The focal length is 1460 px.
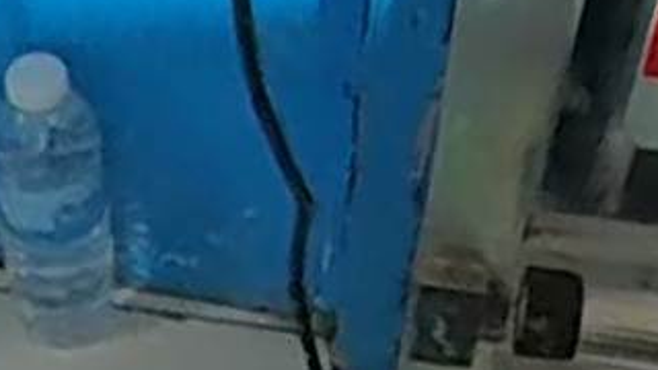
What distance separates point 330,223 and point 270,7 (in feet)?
0.47

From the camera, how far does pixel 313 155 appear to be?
770mm

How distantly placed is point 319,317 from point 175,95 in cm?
17.0

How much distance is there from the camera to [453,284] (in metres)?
0.73

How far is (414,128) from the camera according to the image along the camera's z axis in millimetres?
722

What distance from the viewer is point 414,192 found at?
2.485 feet

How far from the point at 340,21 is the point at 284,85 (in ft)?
0.21

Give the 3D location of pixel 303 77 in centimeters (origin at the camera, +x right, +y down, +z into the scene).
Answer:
(-1.3, -5.4, 73.2)

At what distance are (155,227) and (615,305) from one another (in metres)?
0.28

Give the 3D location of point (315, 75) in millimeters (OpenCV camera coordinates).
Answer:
(-7, -55, 728)

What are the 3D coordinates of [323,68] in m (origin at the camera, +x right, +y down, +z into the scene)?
(-0.003, -0.057, 0.722)

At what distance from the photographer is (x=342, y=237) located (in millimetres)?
802

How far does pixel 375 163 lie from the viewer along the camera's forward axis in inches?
29.72

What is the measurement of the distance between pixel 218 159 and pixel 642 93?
0.24m

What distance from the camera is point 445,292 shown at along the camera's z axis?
0.74m

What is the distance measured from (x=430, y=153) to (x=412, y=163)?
0.059 ft

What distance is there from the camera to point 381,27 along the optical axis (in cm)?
67.8

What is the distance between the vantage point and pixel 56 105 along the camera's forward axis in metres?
0.73
